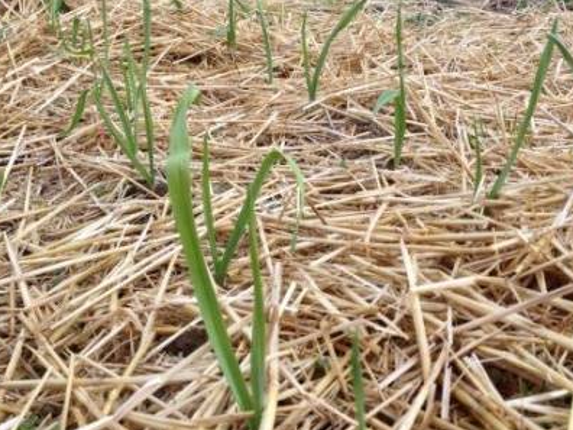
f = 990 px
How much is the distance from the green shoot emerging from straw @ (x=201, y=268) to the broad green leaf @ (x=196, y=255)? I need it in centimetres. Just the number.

0.7

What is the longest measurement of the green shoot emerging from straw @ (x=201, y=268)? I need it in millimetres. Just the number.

180

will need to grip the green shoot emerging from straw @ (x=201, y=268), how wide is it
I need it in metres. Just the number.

0.068

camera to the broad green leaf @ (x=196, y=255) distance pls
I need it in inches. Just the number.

20.4

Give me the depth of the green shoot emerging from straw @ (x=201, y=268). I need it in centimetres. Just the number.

51.9

